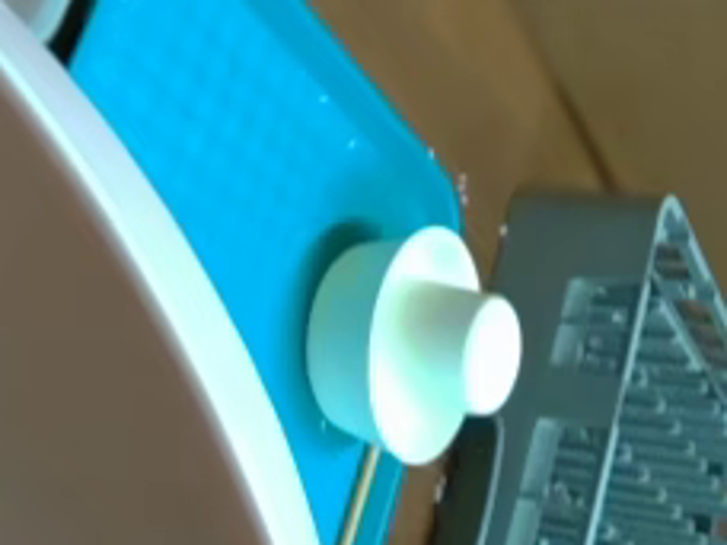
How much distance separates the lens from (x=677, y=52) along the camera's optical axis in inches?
27.61

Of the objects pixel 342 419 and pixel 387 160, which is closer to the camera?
pixel 342 419

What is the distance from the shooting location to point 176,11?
0.43m

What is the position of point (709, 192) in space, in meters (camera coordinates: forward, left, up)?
(0.837, -0.272, 0.061)

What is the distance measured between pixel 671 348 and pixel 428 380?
39.9cm

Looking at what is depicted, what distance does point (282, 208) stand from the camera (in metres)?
0.49

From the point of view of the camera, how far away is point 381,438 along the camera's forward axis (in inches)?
19.82

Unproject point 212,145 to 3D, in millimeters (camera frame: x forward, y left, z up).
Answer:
(450, 65, 53)

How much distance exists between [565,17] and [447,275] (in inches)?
10.22

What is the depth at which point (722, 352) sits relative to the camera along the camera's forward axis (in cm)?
89.2

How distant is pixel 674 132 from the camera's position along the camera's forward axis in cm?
78.2

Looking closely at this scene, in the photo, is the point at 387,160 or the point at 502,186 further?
the point at 502,186

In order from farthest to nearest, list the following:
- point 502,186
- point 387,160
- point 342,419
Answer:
point 502,186
point 387,160
point 342,419

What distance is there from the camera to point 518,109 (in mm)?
720

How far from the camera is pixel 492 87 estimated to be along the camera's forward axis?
0.68 metres

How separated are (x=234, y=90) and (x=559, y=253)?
0.31 meters

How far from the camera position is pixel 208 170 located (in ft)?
1.48

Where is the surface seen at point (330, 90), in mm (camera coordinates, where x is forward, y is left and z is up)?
(519, 17, 87)

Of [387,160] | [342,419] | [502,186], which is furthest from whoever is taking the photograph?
[502,186]

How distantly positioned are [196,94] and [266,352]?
0.12 m

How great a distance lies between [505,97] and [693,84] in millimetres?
133

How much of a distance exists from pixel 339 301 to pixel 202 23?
0.14m
